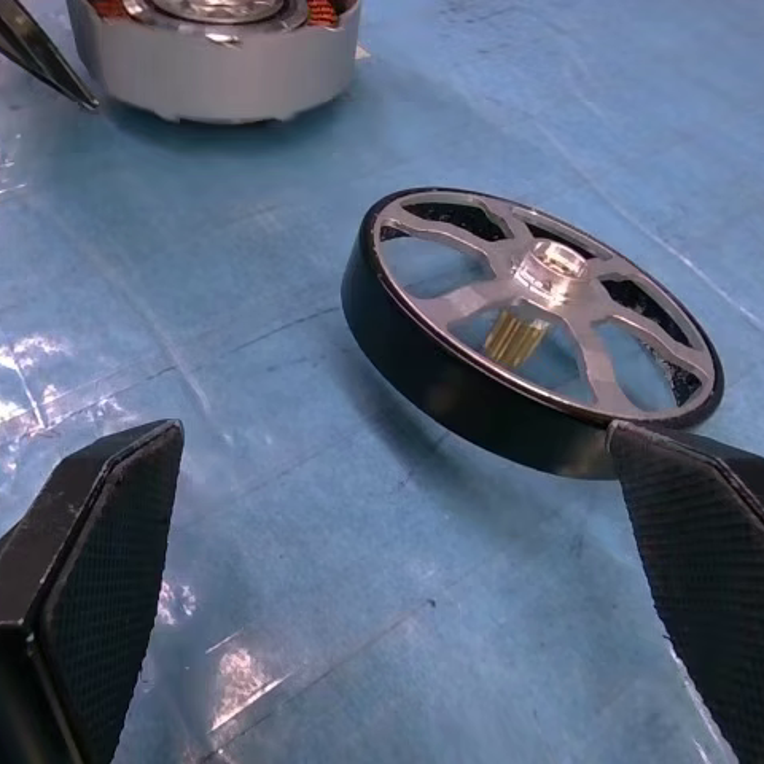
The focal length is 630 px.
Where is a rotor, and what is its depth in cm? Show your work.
Position in the image: (534, 333)
Edge pixels: (355, 250), (700, 422)
Span in the image = sqrt((700 - 355)^2 + (422 - 250)^2) = 385 px
Actual span: about 8.0 cm
Depth = focal length * actual span / span in the image = 630 * 8.0 / 385 = 13.1 cm
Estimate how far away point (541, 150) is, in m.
0.226
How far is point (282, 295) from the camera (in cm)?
17.0
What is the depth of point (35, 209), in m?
0.185
